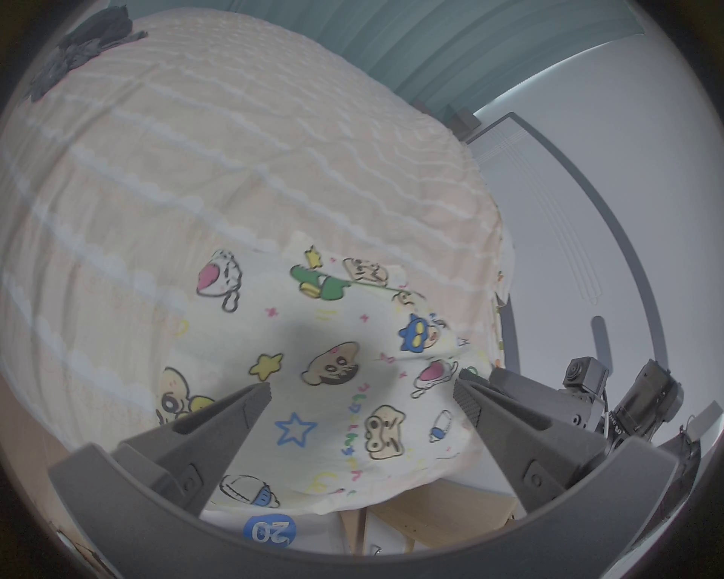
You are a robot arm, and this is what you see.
Q1. From the viewpoint of this shot, is point x=379, y=114 under 27 cm away? Return a boolean.
A1. False

Q2. Point x=238, y=352 — depth?
A2. Roughly 11.3 cm from the viewpoint.

Q3. farther from camera: point x=367, y=388 or point x=232, y=365?
A3. It's point x=367, y=388.

Q4. At what distance from the camera does point x=384, y=231 appear?
A4. Depth: 27.5 cm.

Q5. Is point x=215, y=440 in excess of 10 cm from the lens? Return a boolean.
A5. False

